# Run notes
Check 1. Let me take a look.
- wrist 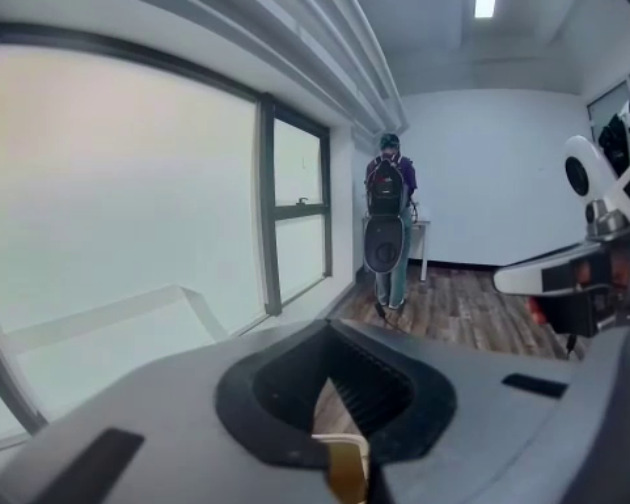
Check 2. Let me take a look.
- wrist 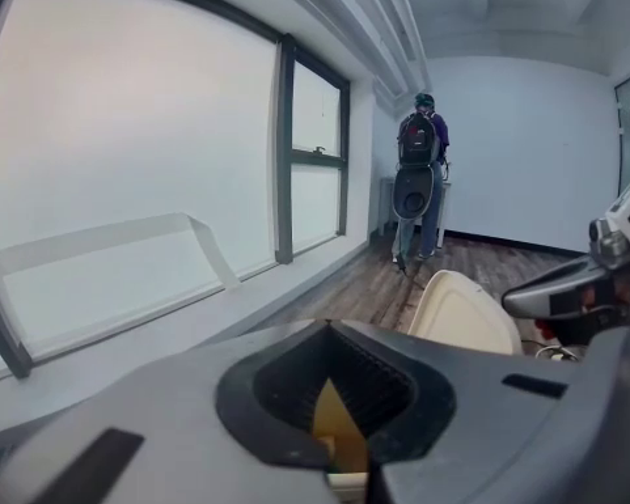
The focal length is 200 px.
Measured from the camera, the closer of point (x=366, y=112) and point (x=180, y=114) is point (x=180, y=114).
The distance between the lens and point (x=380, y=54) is one hundred thirty centimetres.
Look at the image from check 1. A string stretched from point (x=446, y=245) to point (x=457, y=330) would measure one hundred fifty-one centimetres.
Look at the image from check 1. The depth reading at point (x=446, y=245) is two hundred forty-five centimetres.
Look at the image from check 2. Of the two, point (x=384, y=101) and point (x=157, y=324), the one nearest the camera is point (x=157, y=324).
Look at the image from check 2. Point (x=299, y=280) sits one hundred thirty-one centimetres from the camera.
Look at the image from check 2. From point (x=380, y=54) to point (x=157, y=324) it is two hundred seventy-three centimetres.
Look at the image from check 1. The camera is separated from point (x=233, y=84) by ninety-five centimetres.
